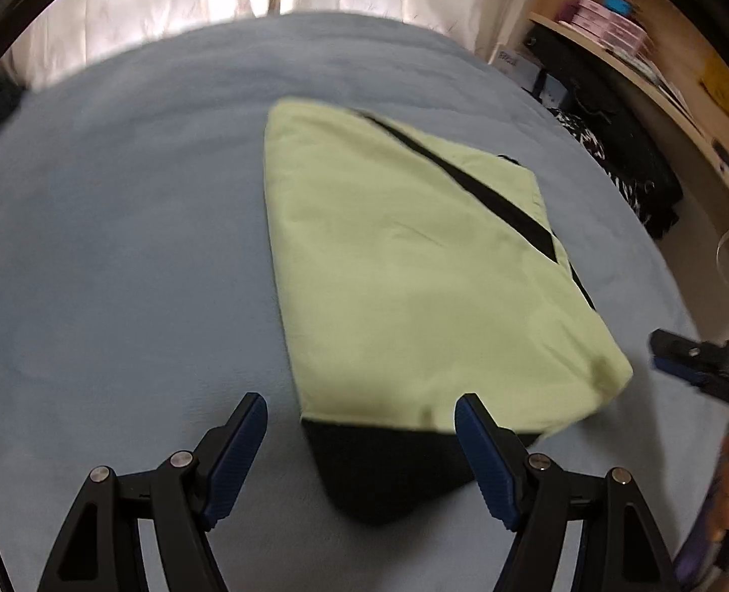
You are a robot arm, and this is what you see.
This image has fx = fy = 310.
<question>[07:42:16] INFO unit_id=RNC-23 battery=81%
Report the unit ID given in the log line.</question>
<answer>RNC-23</answer>
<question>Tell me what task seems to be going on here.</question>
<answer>Robot grippers seem to be folding or straightening a piece of cloth.</answer>
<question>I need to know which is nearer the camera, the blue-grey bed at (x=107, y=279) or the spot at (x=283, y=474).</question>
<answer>The spot at (x=283, y=474).</answer>
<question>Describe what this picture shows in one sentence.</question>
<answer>A pale yellow-green cloth item with black bands lies partly folded on a blue-grey surface, with black gripper fingers at the bottom and another dark gripper at the right edge.</answer>
